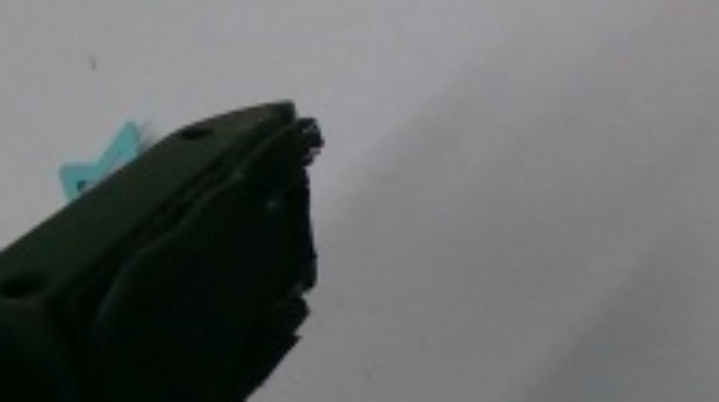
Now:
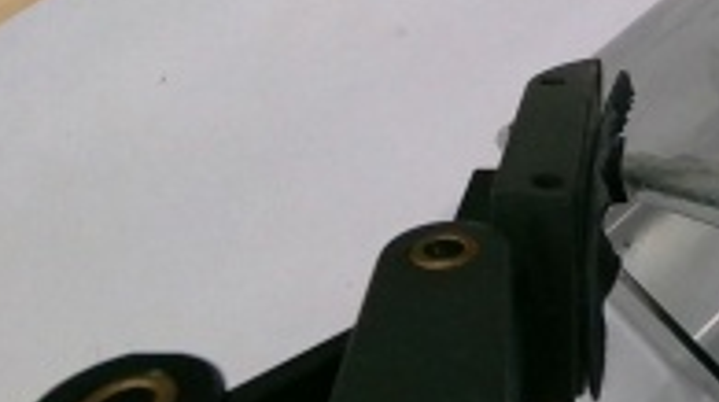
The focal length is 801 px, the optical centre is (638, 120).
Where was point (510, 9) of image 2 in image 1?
out of view
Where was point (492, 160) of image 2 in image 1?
out of view
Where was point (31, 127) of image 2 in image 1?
out of view
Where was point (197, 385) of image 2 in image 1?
on the gripper
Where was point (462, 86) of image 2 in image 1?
out of view
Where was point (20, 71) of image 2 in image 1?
out of view
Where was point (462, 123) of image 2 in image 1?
out of view
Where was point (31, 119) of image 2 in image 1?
out of view
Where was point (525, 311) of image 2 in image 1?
on the gripper
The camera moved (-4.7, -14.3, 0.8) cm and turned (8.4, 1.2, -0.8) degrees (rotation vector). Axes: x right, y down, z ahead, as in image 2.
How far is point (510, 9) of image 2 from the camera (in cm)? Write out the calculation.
Same point in image 1: out of view, so can't triangulate
Depth ≈ 25.6 cm
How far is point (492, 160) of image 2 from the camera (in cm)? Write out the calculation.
Same point in image 1: out of view, so can't triangulate
Depth ≈ 23.0 cm
